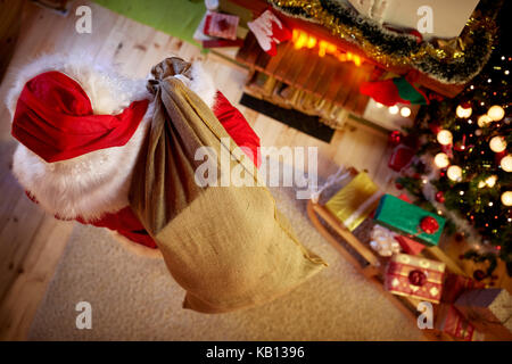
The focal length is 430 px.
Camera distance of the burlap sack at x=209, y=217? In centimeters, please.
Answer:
That's 125.4 centimeters.
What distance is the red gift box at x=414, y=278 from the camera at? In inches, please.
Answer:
Approximately 69.5 inches.
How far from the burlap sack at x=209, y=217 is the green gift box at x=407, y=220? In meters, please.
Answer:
That's roughly 0.906 meters.
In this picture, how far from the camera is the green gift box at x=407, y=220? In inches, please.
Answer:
Depth: 69.2 inches.
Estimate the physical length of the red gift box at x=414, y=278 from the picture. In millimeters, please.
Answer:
My estimate is 238 millimeters.
